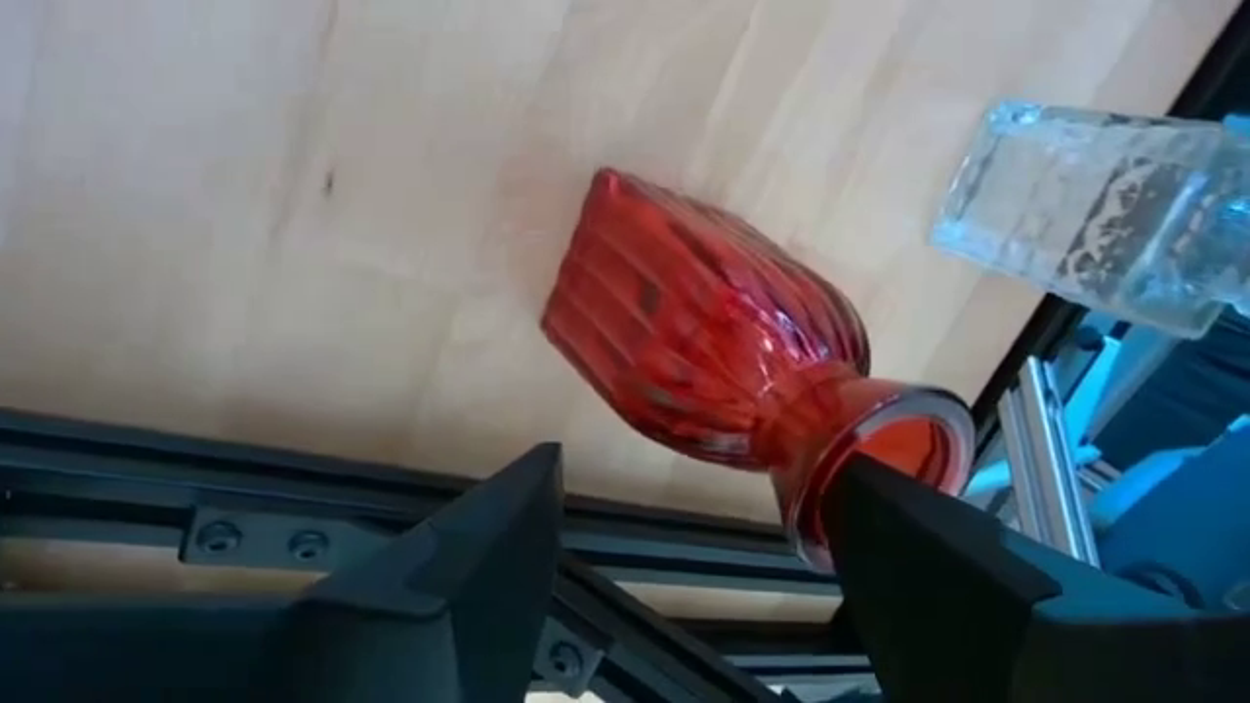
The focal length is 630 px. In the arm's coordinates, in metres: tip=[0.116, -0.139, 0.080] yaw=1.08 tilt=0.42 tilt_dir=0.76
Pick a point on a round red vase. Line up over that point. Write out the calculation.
Round red vase: pixel (709, 334)
Going straight down, the gripper lands at: (640, 409)
Offset right in the picture ~ 0.012 m
Offset up in the picture ~ 0.016 m
Picture right, in the arm's axes = (cos(yaw), sin(yaw)) = (cos(1.08), sin(1.08)) = (0.471, 0.882)
Picture up, in the arm's axes = (-sin(yaw), cos(yaw)) = (-0.882, 0.471)
Move = offset right * picture right + offset up * picture up = 0.012 * (0.471, 0.882) + 0.016 * (-0.882, 0.471) = (-0.008, 0.018) m
Target = tip + move = (0.116, -0.139) + (-0.008, 0.018) = (0.108, -0.121) m
Distance to move = sqrt((-0.008)**2 + 0.018**2) = 0.01970 m
Already lined up (within 0.02 m)? 0.01970 < 0.02, so yes
